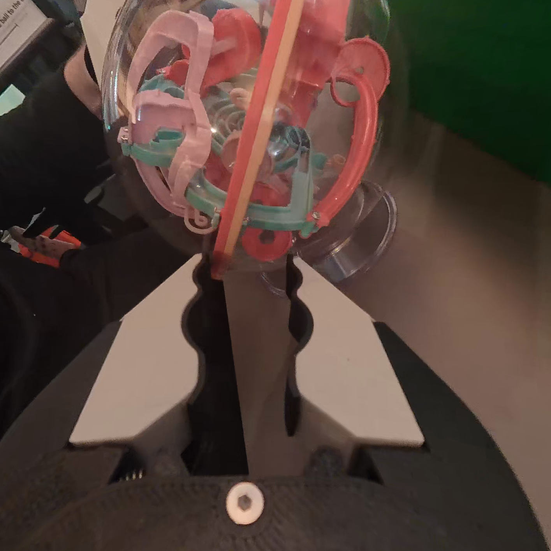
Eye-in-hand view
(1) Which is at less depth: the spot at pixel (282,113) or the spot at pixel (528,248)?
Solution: the spot at pixel (282,113)
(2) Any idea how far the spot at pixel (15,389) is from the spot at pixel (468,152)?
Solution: approx. 14.7 inches
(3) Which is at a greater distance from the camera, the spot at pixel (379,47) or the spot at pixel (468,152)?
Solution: the spot at pixel (468,152)
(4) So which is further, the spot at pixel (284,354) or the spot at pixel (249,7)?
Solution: the spot at pixel (284,354)
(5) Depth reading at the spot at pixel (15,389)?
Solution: approx. 9.0 inches
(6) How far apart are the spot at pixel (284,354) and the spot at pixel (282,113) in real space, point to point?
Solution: approx. 5.4 inches
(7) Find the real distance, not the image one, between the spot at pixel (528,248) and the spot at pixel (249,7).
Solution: approx. 6.5 inches
